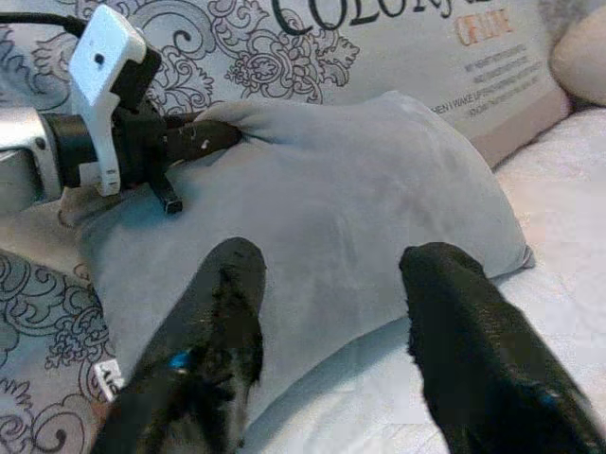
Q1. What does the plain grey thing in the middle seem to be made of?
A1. It seems to be made of soft, smooth fabric.

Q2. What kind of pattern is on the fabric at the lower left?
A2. Dark swirling floral line patterns

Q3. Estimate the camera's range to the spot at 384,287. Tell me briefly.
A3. 29.5 centimeters.

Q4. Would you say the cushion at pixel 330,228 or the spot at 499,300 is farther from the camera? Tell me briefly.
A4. The cushion at pixel 330,228, by depth.

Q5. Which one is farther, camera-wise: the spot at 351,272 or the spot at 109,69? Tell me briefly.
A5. The spot at 351,272 is farther.

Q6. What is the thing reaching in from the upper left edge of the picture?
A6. A black and white robot arm with a gripper

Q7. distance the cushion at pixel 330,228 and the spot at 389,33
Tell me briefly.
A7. ~31.9 centimeters

